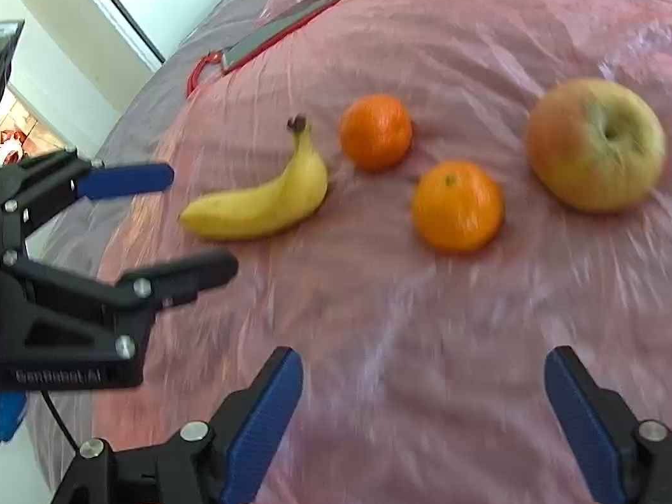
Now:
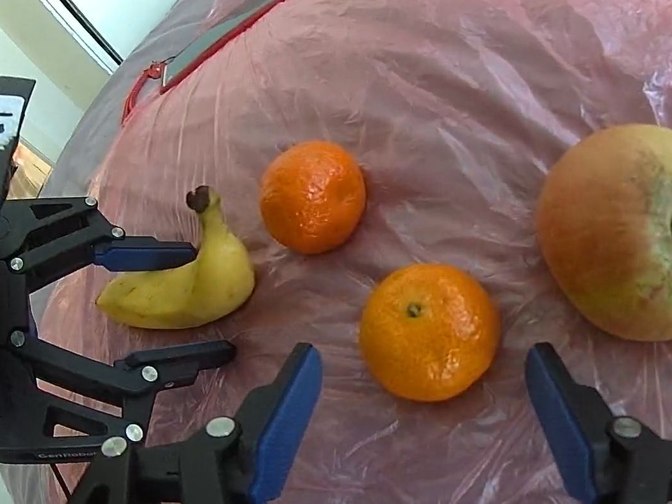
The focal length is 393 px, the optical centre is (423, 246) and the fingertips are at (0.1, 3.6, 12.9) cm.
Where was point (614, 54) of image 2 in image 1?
[580, 45]
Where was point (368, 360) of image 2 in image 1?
[415, 223]
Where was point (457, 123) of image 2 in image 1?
[474, 89]
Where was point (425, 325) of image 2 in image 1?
[455, 190]
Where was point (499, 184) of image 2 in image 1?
[502, 126]
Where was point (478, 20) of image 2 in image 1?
[489, 24]
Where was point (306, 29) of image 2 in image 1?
[360, 27]
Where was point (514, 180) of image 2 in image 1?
[512, 125]
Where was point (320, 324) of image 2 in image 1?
[378, 216]
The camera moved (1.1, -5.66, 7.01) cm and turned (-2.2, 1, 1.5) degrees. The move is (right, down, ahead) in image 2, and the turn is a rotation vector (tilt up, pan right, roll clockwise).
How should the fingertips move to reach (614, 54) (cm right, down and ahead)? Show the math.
Match in image 1: (580, 45)
Lens distortion: large, but it mostly cancels out here
With the camera's turn undone = (580, 45) rotated by (2.2, -1, -1.5) degrees = (570, 23)
Parallax in x = 570 − 614 = -44 px
Pixels from centre = 570 − 423 = 147 px
Depth = (focal length × move right − pixels from centre × move ahead) ÷ parallax = (393 × 1.1 − 147 × 7.01) ÷ (-44) = (432.3 − 1030.47) ÷ (-44) = -598.17 ÷ (-44) = 13.6 cm
Right of the camera ≈ 8.0 cm
Down from the camera ≈ -8.0 cm
From the fingertips = (right, down, depth) − fingertips = (8.0, -8.0, 13.6) − (0.1, 3.6, 12.9) = (7.9, -11.6, 0.7) cm
Between the fingers? no
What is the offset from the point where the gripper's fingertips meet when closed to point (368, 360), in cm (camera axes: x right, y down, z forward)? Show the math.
Match in image 1: (415, 223)
Lens distortion: small
With the camera's turn undone = (415, 223) rotated by (2.2, -1, -1.5) degrees = (407, 208)
Parallax in y = 208 − 360 = -152 px
Pixels from centre = 208 − 246 = -38 px
Depth = (focal length × move down − pixels from centre × move ahead) ÷ parallax = (393 × (-5.66) − (-38) × 7.01) ÷ (-152) = (-2224.38 − (-266.38)) ÷ (-152) = -1958 ÷ (-152) = 12.9 cm
Right of the camera ≈ -1.9 cm
Down from the camera ≈ 3.9 cm
From the fingertips = (right, down, depth) − fingertips = (-1.9, 3.9, 12.9) − (0.1, 3.6, 12.9) = (-2.0, 0.3, 0.0) cm
Between the fingers? yes
